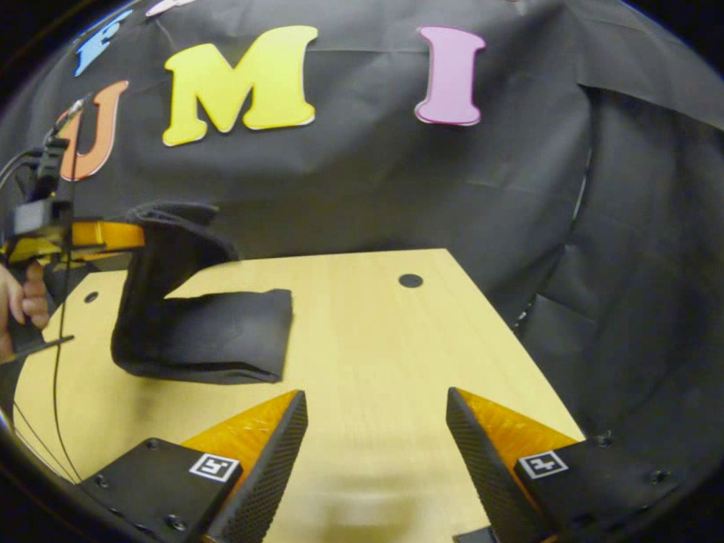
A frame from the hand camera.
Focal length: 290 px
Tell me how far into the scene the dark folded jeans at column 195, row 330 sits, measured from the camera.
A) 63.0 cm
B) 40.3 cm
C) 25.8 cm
B) 40.3 cm
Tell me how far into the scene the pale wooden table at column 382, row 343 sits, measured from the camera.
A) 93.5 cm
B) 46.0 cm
B) 46.0 cm
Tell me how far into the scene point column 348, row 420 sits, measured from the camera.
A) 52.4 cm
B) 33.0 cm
B) 33.0 cm
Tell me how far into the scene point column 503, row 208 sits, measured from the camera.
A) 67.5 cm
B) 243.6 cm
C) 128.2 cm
A) 67.5 cm
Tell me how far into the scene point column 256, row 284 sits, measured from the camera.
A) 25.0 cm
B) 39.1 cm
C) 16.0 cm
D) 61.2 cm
D) 61.2 cm
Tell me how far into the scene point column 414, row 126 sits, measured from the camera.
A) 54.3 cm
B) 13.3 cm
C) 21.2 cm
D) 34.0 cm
A) 54.3 cm
